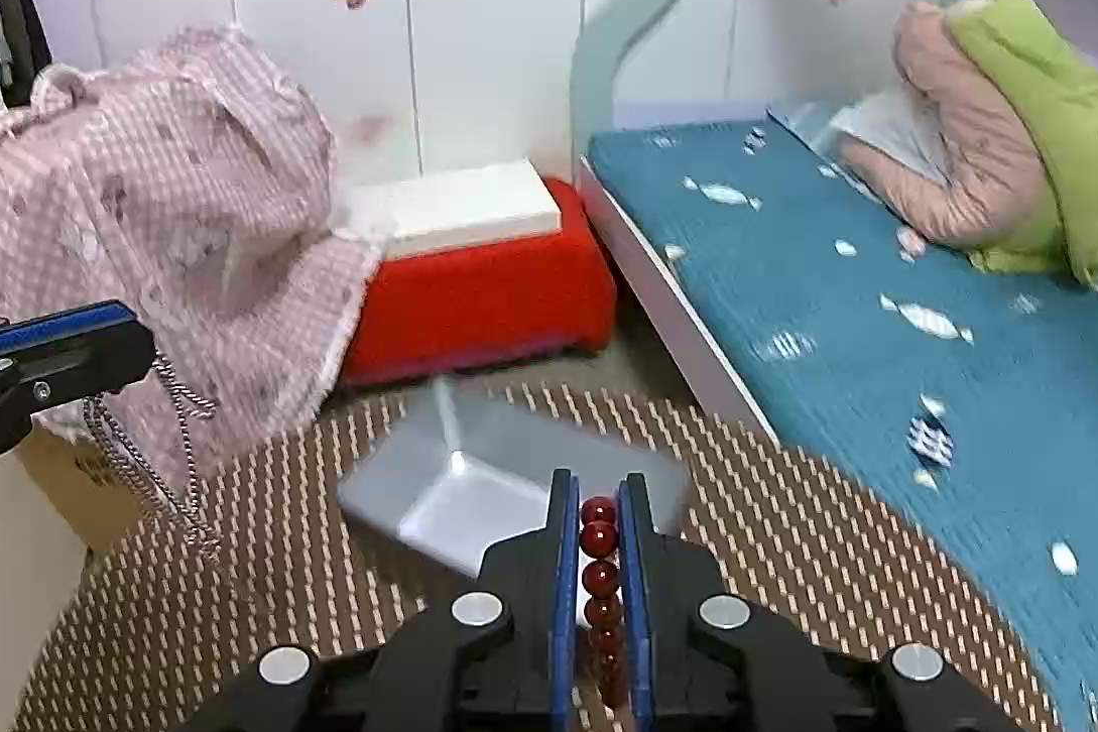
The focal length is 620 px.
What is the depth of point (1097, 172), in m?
0.88
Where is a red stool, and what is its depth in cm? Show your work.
Pixel: (457, 310)
Opposite edges: (367, 296), (604, 258)
Size in the image = √((604 - 367)² + (296 - 258)²) = 240 px
Actual size ≈ 50.3 cm
Distance from the camera = focal length · actual size / size in the image = 620 · 50.3 / 240 = 129.9 cm
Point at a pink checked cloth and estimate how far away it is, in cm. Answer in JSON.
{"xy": [171, 181], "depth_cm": 70.3}
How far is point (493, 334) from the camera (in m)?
1.36
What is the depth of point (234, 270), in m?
0.91
